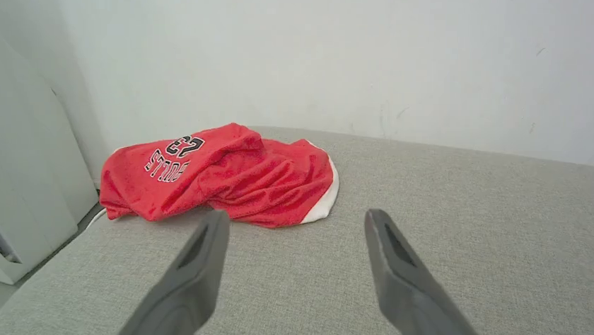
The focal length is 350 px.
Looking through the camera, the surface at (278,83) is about 29 inches away.
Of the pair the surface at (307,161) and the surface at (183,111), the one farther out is the surface at (183,111).
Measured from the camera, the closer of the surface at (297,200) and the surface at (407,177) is the surface at (297,200).
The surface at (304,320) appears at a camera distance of 10 inches.
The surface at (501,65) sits 23 inches from the camera.
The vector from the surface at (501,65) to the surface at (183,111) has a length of 26 inches.
